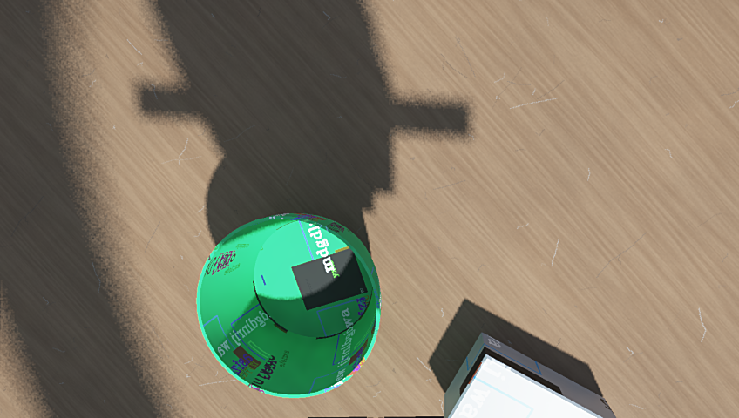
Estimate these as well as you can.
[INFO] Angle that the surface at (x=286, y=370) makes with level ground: 82 deg
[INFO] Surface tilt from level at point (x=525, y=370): 90 deg
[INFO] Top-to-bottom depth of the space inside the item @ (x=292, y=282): 3.6 cm
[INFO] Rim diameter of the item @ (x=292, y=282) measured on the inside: 5.7 cm
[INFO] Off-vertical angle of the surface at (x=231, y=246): 7 deg
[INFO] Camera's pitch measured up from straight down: 11 deg
